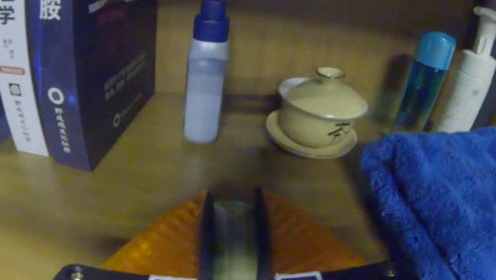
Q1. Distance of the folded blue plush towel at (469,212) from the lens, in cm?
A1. Its depth is about 14.9 centimeters.

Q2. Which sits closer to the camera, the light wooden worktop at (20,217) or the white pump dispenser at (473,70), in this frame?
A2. The light wooden worktop is closer.

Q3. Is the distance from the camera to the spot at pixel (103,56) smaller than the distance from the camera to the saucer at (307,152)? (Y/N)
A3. Y.

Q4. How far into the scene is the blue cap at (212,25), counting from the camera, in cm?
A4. The camera is 22.4 centimeters from the blue cap at (212,25).

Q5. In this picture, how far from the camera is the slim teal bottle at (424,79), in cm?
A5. Close to 26.1 centimeters.

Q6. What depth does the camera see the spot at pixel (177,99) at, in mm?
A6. It's about 345 millimeters away.

